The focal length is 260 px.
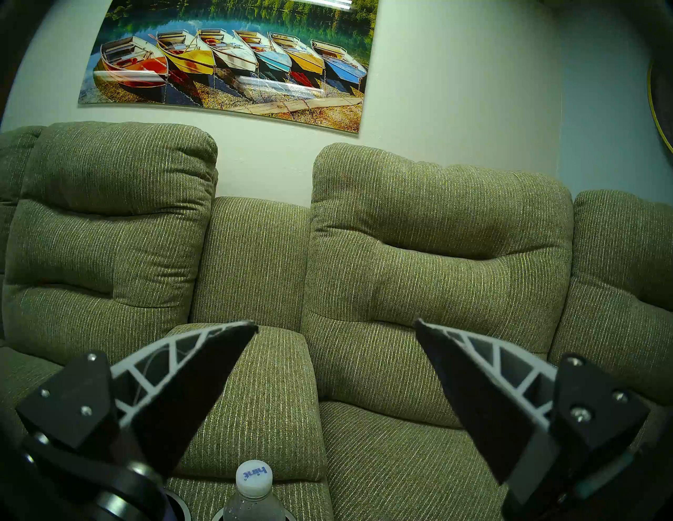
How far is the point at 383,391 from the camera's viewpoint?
56.5 cm

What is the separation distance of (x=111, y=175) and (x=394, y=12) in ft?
4.028

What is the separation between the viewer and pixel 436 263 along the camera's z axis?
0.616 metres

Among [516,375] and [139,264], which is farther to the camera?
[139,264]

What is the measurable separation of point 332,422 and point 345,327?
0.211 m

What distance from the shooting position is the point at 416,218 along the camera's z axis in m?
0.623

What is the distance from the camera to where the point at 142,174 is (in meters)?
0.542

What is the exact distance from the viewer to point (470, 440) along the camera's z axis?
0.491m

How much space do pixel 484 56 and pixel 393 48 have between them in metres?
0.466

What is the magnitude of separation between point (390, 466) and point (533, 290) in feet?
1.573

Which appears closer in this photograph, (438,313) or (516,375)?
(516,375)

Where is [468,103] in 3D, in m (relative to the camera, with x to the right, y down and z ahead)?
(0.608, -0.681, 1.044)

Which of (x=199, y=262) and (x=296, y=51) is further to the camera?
(x=296, y=51)

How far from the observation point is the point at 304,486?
11.96 inches

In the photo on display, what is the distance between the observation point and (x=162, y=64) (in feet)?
2.723

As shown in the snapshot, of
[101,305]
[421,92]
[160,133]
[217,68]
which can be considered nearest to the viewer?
[101,305]

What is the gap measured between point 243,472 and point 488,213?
0.672 meters

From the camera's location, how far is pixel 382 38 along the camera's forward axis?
3.085ft

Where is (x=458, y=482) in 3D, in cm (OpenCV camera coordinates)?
(22.1, 40.0, 36.9)

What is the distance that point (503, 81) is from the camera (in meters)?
1.042

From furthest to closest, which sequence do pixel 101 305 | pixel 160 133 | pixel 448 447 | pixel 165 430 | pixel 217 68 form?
pixel 217 68 → pixel 160 133 → pixel 101 305 → pixel 448 447 → pixel 165 430

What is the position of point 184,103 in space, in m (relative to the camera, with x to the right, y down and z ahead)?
(-0.571, -0.585, 0.884)

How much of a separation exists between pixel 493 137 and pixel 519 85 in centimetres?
34.4
